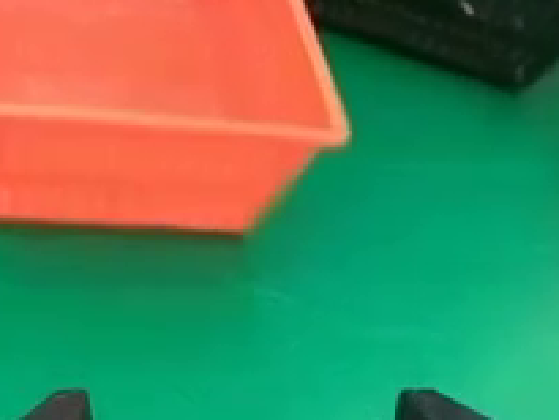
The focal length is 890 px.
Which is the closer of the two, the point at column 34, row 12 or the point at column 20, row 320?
the point at column 20, row 320

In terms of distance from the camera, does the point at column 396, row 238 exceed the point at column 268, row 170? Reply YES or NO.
YES

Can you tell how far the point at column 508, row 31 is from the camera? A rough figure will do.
0.39 m

